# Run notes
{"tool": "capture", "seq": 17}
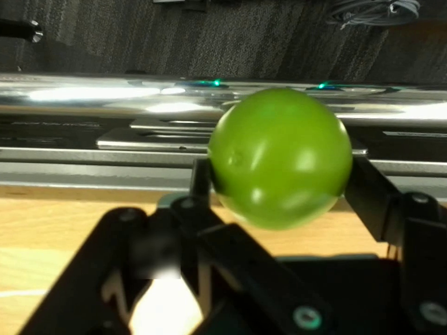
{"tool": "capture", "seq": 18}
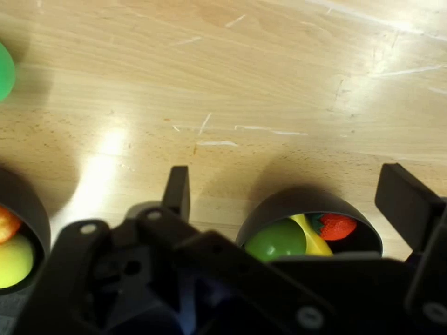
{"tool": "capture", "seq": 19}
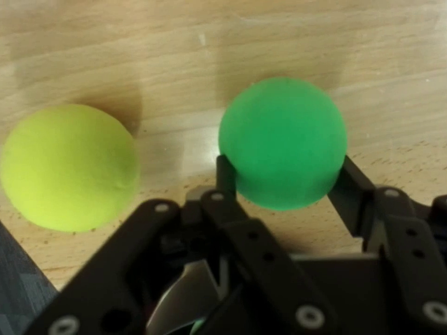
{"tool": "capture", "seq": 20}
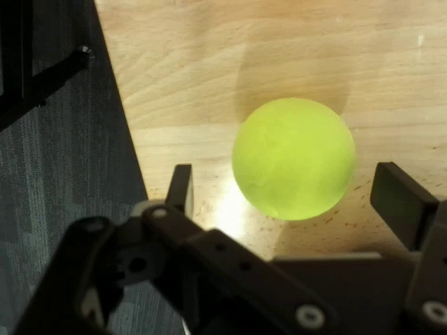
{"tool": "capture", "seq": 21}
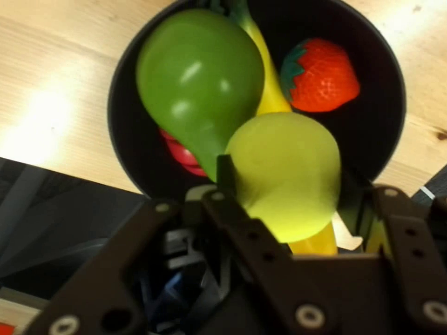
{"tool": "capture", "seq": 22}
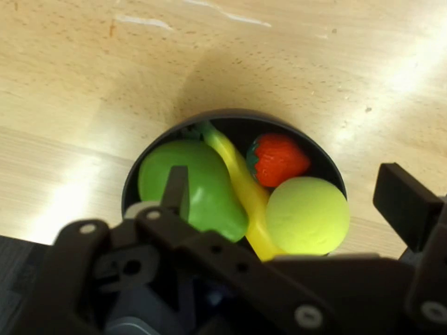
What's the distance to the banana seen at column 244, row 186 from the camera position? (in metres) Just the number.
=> 0.289
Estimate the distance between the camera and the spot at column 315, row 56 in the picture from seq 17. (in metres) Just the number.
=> 0.954
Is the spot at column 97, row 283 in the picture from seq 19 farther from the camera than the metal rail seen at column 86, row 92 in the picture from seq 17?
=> no
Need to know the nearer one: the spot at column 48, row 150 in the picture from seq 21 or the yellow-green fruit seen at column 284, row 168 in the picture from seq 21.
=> yellow-green fruit seen at column 284, row 168 in the picture from seq 21
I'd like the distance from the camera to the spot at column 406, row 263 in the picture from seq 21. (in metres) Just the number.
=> 0.083
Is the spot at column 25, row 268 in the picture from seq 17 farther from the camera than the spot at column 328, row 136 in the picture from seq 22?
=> no
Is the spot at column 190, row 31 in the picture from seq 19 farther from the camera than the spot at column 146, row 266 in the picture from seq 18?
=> yes
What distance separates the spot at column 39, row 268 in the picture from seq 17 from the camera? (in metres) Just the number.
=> 0.204
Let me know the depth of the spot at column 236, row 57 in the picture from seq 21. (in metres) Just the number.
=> 0.189
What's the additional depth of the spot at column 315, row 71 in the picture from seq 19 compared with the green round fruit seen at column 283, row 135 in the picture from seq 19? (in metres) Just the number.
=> 0.035
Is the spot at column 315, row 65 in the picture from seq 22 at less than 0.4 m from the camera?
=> yes
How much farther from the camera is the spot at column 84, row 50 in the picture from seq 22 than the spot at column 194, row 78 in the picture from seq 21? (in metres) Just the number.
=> 0.095
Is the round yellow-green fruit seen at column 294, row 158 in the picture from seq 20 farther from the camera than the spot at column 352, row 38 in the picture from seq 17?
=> no
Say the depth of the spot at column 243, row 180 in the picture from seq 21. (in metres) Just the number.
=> 0.151
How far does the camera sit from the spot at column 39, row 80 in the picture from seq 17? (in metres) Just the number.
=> 0.194
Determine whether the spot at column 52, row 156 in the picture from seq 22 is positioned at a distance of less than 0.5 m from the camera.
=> yes
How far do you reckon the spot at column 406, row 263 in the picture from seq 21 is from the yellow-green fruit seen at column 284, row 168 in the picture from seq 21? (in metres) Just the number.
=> 0.071
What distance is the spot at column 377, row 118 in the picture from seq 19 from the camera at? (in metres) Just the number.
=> 0.183
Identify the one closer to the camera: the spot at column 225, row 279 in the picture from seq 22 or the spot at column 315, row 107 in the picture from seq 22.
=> spot at column 225, row 279 in the picture from seq 22
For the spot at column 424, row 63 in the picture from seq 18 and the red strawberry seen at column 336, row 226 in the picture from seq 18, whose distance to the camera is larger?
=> red strawberry seen at column 336, row 226 in the picture from seq 18
